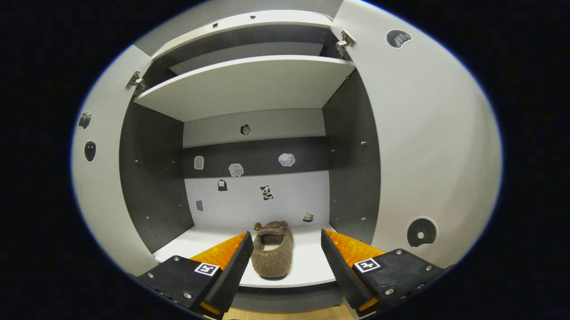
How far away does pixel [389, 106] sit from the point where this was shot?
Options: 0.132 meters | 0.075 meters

0.132 meters

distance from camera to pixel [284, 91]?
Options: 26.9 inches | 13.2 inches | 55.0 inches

13.2 inches

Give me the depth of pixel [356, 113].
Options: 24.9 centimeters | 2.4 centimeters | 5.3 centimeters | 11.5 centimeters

24.9 centimeters

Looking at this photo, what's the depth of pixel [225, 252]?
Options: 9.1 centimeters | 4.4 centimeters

9.1 centimeters

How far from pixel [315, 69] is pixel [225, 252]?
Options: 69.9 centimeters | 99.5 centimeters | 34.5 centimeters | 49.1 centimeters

34.5 centimeters

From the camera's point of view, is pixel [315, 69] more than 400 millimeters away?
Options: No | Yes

No

